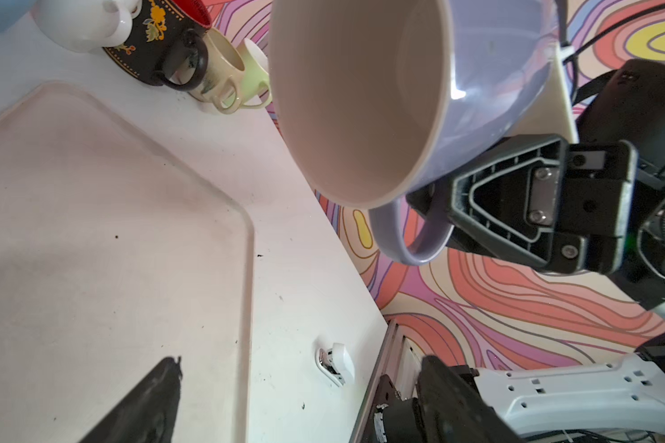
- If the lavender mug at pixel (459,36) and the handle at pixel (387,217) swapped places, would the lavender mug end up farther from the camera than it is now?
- Yes
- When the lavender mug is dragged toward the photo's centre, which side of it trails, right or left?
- Right
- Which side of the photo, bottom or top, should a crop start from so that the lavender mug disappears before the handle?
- Top
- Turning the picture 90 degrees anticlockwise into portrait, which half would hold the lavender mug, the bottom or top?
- Top
